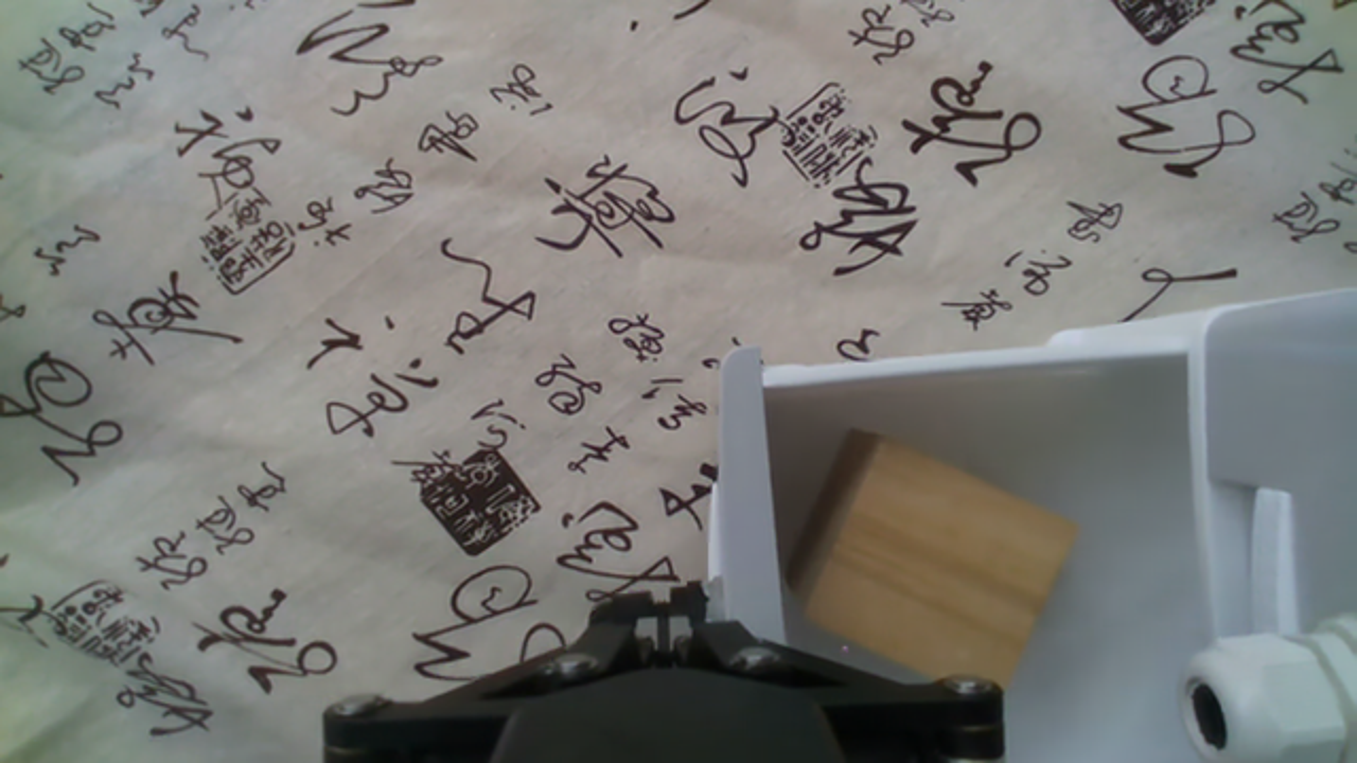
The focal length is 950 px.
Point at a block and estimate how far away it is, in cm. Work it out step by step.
Pixel: (929, 554)
Endpoints: (813, 513), (1036, 616)
Apparent size = sqrt((1036 - 813)^2 + (616 - 513)^2) = 246 px
Physical size: about 6.7 cm
Distance = focal length * physical size / apparent size = 950 * 6.7 / 246 = 25.9 cm
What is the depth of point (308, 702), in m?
0.33
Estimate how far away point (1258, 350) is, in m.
0.23
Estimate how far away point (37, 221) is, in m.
0.33
